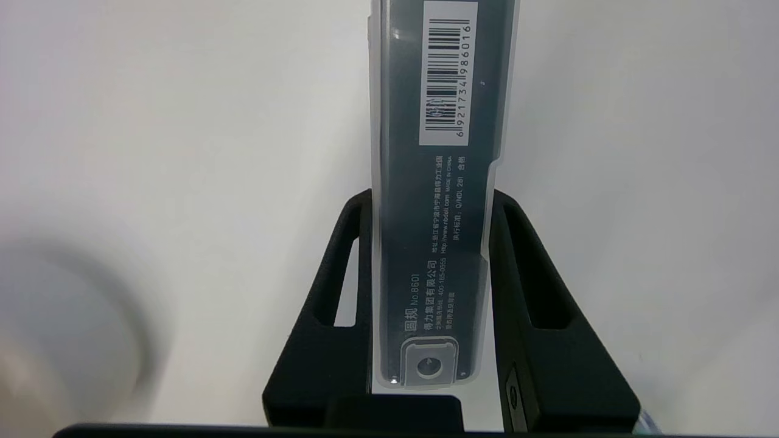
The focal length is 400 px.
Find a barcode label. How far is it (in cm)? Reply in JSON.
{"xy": [447, 128], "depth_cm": 10.8}
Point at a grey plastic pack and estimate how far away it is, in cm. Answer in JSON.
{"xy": [442, 41], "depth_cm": 10.0}
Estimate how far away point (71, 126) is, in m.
0.197
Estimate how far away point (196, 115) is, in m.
0.185
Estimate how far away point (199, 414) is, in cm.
24.8
